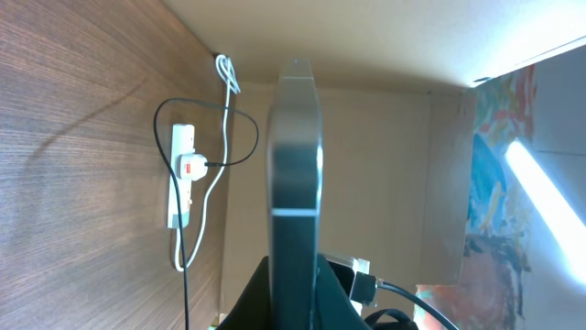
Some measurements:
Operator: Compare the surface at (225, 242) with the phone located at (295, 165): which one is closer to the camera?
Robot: phone located at (295, 165)
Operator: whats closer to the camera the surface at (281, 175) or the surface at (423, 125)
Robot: surface at (281, 175)
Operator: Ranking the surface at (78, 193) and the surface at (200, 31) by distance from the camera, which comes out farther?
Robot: surface at (200, 31)
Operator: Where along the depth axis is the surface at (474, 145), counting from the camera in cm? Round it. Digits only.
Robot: 233
